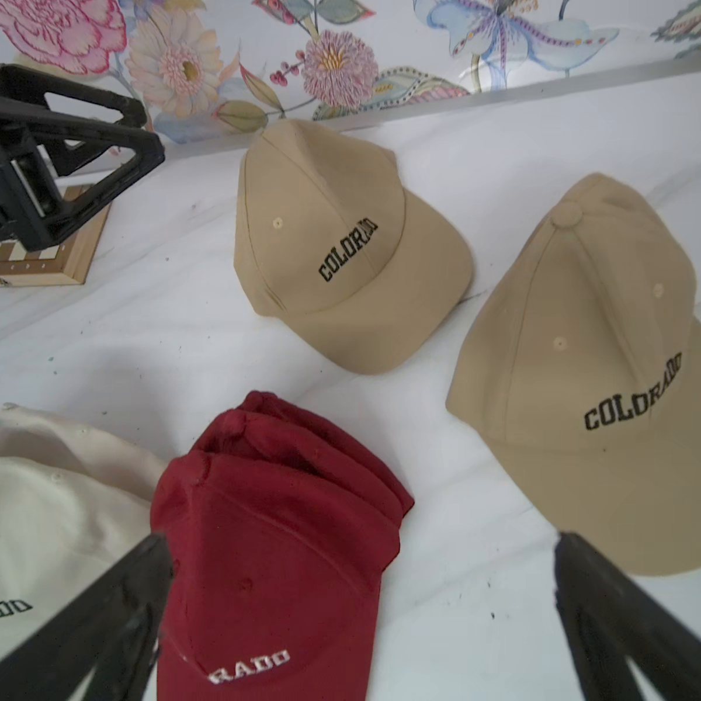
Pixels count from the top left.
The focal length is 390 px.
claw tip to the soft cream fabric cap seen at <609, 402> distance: 22.4 cm.
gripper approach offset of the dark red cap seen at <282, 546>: 8.3 cm.
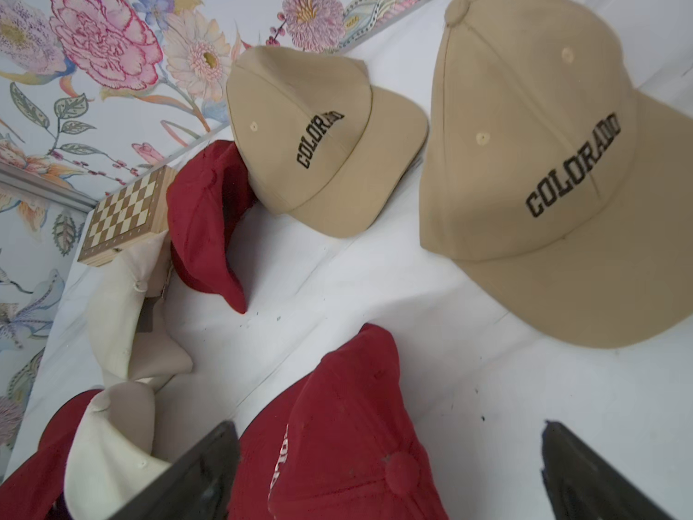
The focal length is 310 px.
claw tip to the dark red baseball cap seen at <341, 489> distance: 7.8 cm.
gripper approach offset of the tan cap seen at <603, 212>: 13.7 cm.
